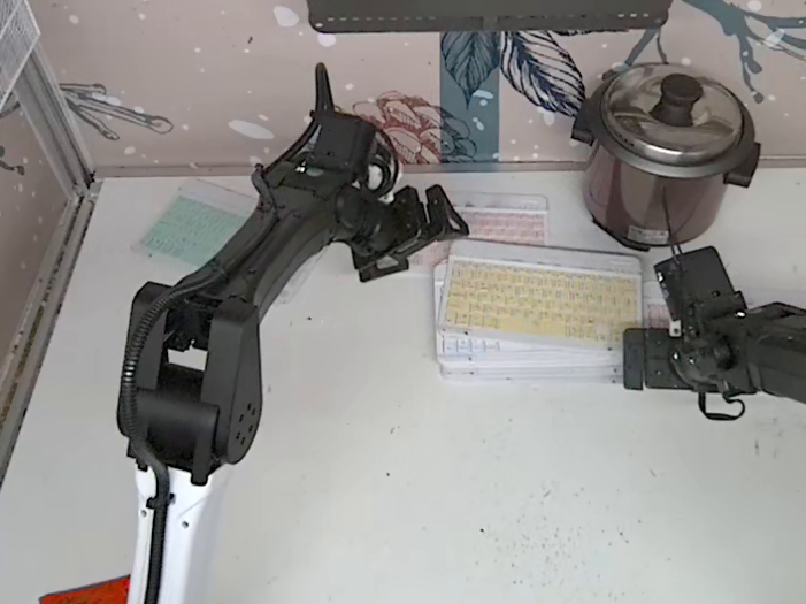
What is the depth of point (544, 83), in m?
1.183
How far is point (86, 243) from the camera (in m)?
1.160
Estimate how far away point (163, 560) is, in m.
0.627
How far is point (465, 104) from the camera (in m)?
1.201
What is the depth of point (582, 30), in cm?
111.7
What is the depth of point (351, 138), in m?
0.857
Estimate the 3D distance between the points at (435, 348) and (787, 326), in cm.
43.4
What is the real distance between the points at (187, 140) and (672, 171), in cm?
69.3
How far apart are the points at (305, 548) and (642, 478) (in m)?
0.374
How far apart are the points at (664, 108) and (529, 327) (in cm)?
31.5
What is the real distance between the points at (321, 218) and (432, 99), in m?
0.479
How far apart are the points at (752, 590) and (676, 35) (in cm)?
68.5
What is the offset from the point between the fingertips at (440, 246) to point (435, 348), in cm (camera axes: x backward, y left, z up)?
1.2, 0.7, -12.2
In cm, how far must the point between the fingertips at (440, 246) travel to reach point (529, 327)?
14.5
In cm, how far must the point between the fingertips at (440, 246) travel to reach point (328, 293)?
18.3
